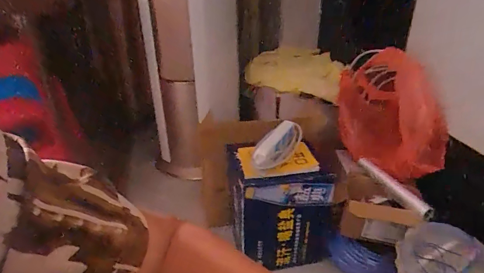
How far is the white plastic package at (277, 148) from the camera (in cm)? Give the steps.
Edges: (298, 124), (255, 168)
Physical span ~ 16.6 cm
Span in the image = sqrt((298 - 255)**2 + (168 - 124)**2) = 62 px
Focal length ~ 330 px
Depth = focal length * physical span / span in the image = 330 * 16.6 / 62 = 88.4 cm
